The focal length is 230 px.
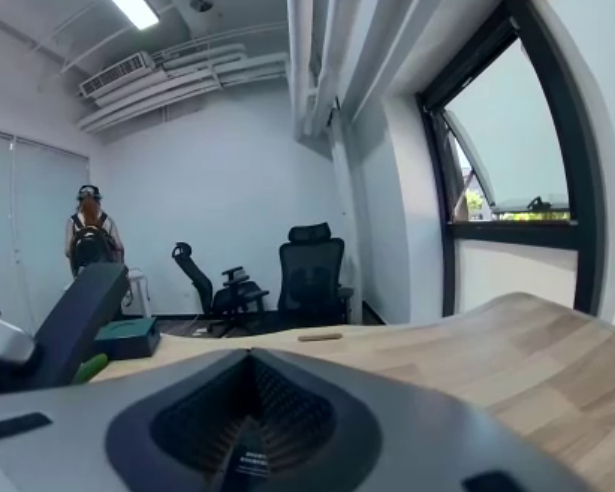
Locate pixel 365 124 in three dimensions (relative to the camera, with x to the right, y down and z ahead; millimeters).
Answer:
(490, -938, 1686)

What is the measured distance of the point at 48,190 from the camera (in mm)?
1365

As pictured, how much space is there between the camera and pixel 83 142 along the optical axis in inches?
70.03

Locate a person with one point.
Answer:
(89,243)

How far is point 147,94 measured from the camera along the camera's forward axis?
172.3cm

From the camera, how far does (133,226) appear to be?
7.257ft

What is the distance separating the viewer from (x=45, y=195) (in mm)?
1332

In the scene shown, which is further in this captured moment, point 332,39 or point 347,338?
point 332,39

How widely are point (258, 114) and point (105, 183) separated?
86.17 inches

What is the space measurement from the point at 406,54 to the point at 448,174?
2.327 feet

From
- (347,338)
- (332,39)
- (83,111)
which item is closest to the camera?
(347,338)

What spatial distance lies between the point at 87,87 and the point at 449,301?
12.266 feet

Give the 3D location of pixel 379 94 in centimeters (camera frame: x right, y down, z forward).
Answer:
(50.5, -95.9, 132.5)

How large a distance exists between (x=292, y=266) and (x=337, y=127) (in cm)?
124.3

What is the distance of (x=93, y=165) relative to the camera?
1.999m

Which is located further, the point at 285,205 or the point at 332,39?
the point at 285,205

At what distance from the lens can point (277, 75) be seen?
2016 mm

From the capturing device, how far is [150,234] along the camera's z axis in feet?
7.333
